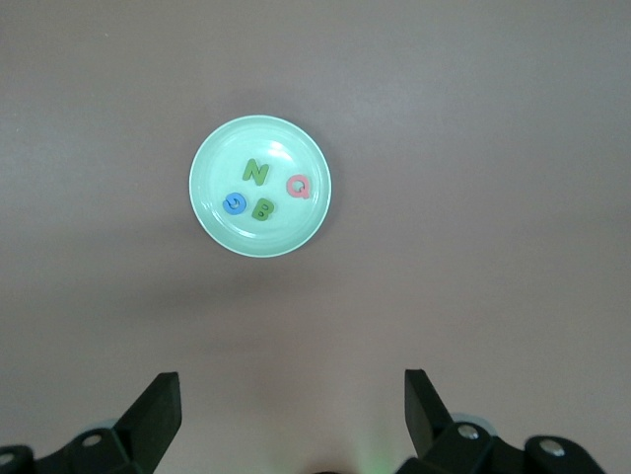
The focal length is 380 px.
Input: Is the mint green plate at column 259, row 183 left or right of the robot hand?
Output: Hmm, left.
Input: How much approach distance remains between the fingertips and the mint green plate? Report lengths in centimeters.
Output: I'd say 40.2 centimeters.
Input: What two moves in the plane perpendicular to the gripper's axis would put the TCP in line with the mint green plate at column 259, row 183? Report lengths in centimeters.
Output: It's 6.9 centimeters to the left and 9.4 centimeters up.
